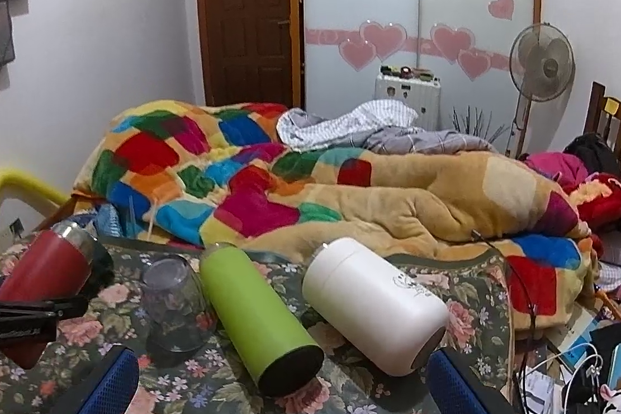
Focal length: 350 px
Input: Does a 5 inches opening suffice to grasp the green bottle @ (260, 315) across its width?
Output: Yes
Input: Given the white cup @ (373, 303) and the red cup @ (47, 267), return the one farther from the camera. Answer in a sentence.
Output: Of the white cup @ (373, 303) and the red cup @ (47, 267), the camera is farther from the white cup.
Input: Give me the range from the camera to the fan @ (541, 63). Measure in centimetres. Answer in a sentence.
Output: The distance between the lens and the fan @ (541, 63) is 111.7 centimetres.
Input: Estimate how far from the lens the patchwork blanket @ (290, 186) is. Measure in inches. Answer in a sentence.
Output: The camera sees the patchwork blanket @ (290, 186) at a depth of 31.6 inches.
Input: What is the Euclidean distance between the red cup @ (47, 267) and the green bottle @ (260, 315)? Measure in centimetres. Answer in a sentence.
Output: The estimated distance from the green bottle @ (260, 315) to the red cup @ (47, 267) is 19.1 centimetres.
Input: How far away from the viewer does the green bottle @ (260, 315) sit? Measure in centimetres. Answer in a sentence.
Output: The camera is separated from the green bottle @ (260, 315) by 30.9 centimetres.
